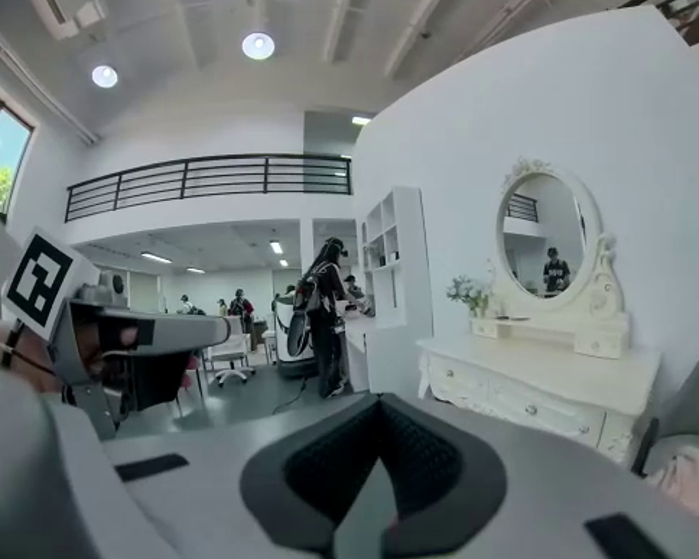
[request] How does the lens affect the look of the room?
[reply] The wide-angle lens makes straight lines, such as the balcony railing, look curved.
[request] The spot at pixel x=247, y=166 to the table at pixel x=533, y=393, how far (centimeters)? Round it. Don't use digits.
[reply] Four hundred twenty-one centimetres.
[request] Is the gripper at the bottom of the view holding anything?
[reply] No, it doesn't appear to be holding anything.
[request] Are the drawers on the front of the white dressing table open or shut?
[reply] They are shut.
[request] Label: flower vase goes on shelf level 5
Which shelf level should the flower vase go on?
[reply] Level 5
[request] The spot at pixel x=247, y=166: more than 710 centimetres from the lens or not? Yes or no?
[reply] No.
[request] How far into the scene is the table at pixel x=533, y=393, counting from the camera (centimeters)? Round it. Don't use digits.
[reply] Forty-four centimetres.
